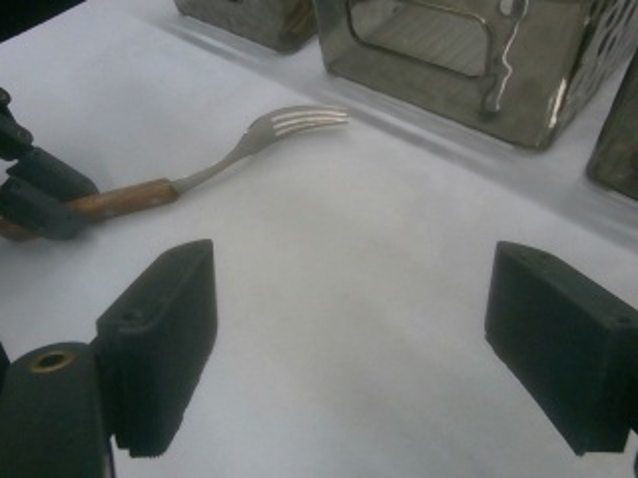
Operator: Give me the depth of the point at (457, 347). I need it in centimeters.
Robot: 16.6 cm
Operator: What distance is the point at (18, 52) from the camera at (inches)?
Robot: 15.2 in
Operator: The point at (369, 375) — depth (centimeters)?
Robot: 16.5 cm
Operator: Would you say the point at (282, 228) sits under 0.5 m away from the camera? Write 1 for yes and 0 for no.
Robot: 1
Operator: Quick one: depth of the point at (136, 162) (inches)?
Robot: 10.5 in
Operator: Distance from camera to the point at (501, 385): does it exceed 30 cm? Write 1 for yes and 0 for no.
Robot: 0
